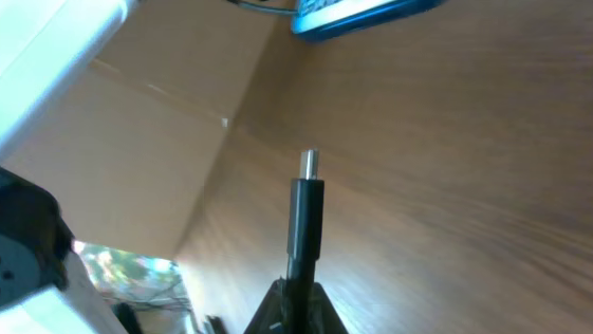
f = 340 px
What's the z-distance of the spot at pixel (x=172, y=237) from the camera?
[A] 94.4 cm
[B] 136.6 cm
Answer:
[A] 94.4 cm
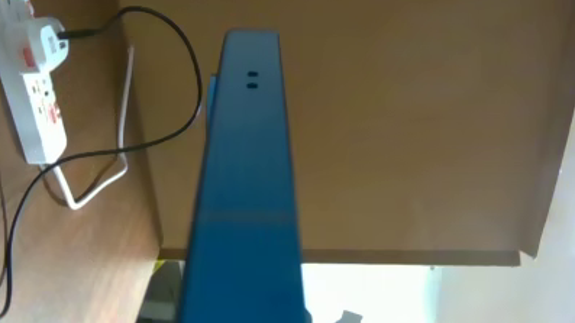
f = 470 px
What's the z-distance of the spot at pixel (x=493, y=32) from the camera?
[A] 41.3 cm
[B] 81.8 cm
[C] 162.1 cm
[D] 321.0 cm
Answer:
[B] 81.8 cm
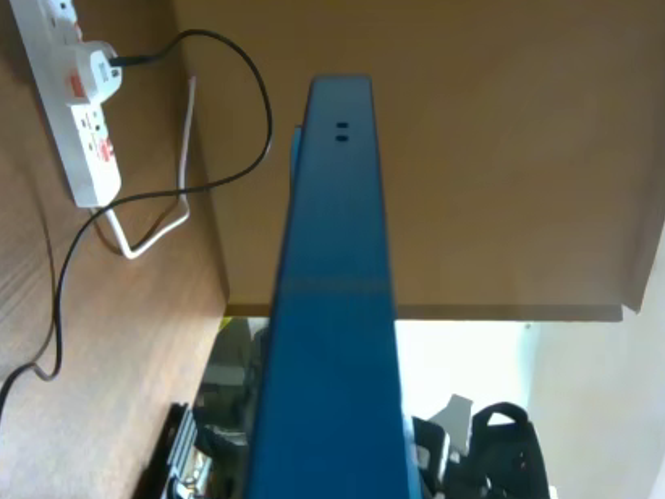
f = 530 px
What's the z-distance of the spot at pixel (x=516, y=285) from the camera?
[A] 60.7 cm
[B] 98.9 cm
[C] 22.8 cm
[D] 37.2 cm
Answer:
[B] 98.9 cm
